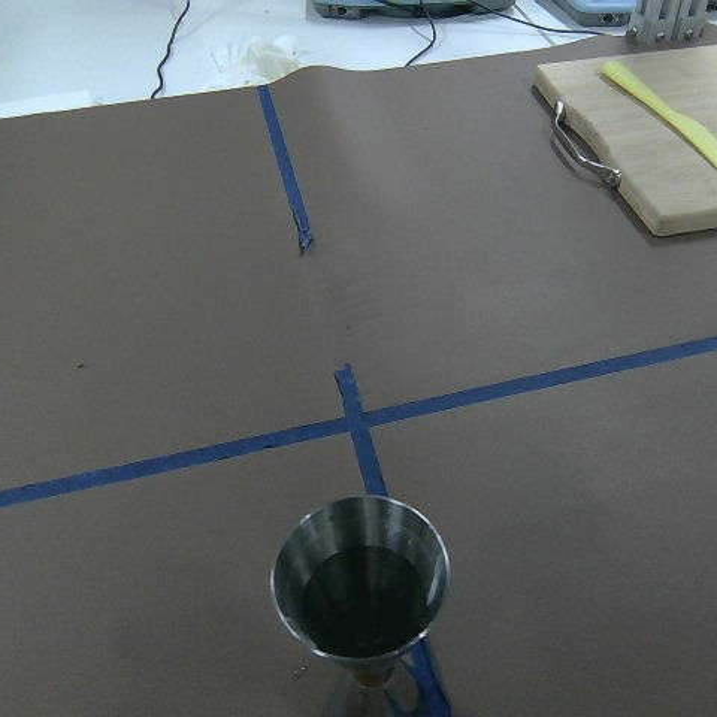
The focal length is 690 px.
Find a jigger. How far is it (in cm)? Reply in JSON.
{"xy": [362, 568], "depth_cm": 21.3}
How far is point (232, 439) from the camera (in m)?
0.359
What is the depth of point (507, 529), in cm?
32.3
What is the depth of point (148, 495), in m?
0.337
